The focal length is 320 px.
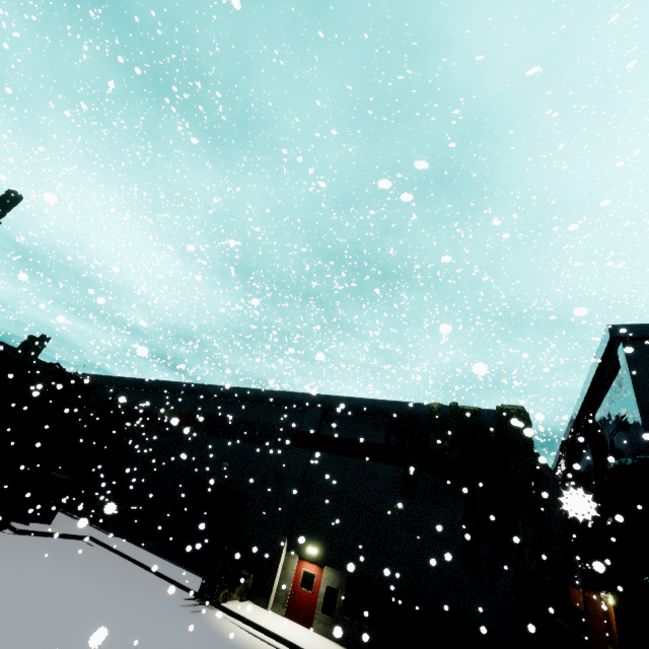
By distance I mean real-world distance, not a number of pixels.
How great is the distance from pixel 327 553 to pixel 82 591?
9947mm

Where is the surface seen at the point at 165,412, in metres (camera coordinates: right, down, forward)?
(-12.96, 7.16, 26.50)

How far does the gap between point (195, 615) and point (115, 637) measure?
4321 mm

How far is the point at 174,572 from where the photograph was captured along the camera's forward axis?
670 inches

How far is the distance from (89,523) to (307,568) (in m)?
17.4

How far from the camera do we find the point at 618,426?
60.1 ft

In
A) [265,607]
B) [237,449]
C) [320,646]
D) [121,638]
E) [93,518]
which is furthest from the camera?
[93,518]

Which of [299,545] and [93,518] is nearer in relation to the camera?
[299,545]

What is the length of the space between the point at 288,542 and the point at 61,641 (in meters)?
10.1

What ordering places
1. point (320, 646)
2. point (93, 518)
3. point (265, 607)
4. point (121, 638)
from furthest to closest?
point (93, 518) > point (265, 607) > point (320, 646) > point (121, 638)

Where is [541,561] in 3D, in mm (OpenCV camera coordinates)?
(8329, 9110, 12484)

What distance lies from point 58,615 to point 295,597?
31.4ft

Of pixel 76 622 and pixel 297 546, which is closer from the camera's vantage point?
pixel 76 622

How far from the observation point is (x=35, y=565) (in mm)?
13242

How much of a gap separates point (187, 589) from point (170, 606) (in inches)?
89.2

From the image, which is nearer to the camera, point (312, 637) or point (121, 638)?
point (121, 638)

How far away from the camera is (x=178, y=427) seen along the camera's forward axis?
24438 mm

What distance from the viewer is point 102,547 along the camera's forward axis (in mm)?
18469

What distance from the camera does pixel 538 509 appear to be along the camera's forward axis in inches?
571

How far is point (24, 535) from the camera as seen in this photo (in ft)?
54.4

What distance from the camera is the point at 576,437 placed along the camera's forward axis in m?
26.4

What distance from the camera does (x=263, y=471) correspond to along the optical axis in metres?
19.8

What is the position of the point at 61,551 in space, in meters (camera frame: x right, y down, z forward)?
(-12.91, 11.12, 15.92)
